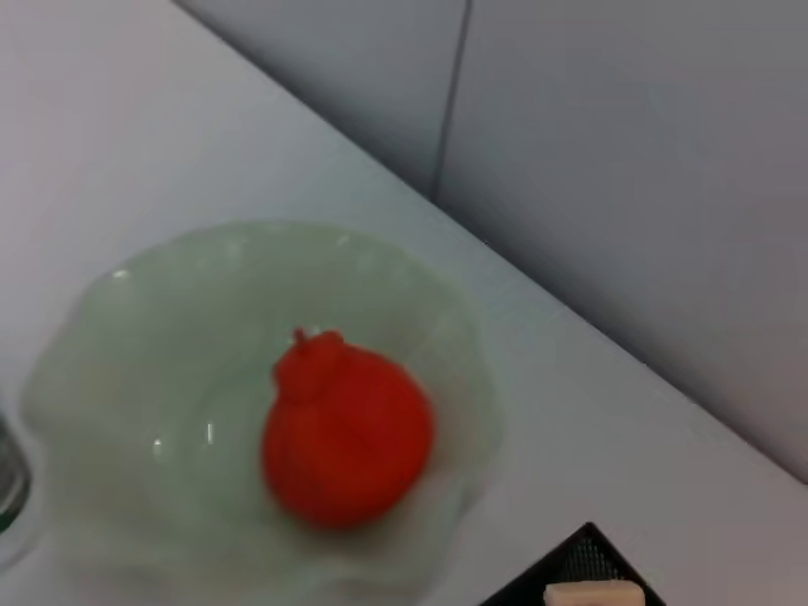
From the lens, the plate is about 0.411 meters away.
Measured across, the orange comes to 0.080 meters.
